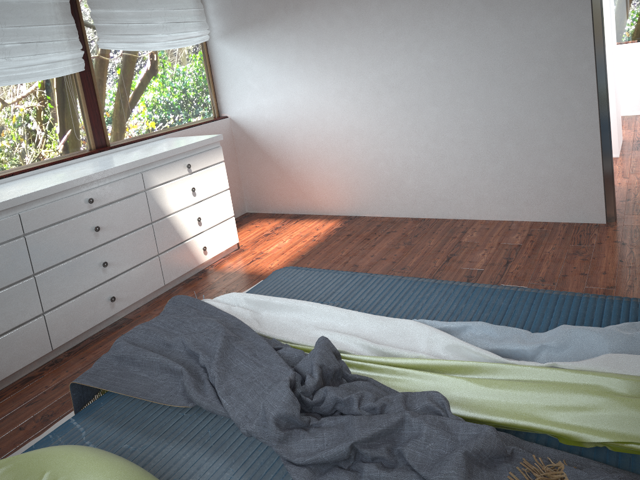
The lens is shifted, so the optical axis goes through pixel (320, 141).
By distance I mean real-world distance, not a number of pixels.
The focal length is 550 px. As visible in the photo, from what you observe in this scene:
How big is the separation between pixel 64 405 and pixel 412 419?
180 cm

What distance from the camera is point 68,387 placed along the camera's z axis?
255 centimetres

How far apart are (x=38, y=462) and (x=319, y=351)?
73cm

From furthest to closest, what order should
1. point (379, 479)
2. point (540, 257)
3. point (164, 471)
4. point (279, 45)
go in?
point (279, 45) → point (540, 257) → point (164, 471) → point (379, 479)

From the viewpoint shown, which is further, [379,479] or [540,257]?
[540,257]

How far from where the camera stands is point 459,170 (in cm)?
396

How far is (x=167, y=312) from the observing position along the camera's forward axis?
87.5 inches

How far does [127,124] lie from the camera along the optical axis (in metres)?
4.15

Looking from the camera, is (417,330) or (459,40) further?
(459,40)

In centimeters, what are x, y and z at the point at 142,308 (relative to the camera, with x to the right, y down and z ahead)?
(-107, 102, 331)

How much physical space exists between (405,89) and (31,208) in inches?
101

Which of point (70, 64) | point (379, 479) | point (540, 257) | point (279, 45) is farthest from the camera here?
point (279, 45)

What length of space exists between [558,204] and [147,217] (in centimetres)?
268

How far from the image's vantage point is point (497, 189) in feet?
12.6

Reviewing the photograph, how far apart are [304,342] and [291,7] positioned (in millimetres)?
3039

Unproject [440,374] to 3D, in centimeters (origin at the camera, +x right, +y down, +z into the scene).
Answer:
(35, 68, 159)

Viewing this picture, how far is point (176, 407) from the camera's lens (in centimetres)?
177

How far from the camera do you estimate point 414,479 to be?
1213mm

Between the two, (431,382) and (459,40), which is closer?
(431,382)

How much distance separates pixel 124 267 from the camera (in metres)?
3.21

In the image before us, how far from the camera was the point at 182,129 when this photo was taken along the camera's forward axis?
4488 mm

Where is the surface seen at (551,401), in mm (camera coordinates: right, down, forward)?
(602, 677, 1417)

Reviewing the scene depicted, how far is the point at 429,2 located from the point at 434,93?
2.09 ft
